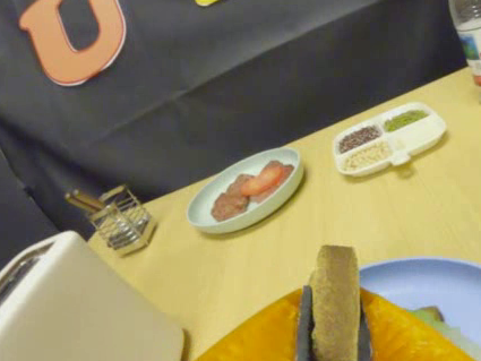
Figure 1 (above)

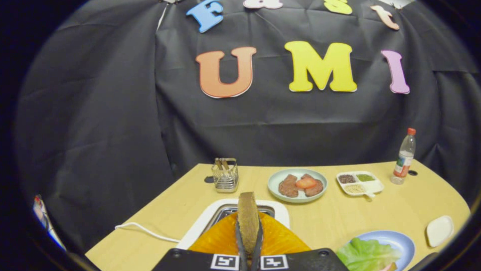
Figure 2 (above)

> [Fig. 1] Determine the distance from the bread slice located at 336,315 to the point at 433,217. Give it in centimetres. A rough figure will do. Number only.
26
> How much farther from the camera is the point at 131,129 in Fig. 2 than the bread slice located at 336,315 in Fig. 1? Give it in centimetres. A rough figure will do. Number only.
57
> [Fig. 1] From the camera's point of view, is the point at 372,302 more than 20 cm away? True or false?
False.
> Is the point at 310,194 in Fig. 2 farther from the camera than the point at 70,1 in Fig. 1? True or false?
False.
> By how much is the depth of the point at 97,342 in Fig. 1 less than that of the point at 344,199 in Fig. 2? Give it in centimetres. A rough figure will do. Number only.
14
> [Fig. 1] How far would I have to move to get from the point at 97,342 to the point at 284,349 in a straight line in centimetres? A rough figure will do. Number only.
20
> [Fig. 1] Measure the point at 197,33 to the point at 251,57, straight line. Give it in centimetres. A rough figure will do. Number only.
14
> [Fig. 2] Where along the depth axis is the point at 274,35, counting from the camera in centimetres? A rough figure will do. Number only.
68
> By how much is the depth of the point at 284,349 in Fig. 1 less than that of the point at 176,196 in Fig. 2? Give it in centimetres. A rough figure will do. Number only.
40
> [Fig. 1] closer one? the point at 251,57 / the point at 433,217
point at 433,217
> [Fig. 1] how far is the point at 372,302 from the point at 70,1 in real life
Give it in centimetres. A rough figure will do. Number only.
100
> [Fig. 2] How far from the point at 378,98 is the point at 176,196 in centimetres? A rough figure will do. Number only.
107
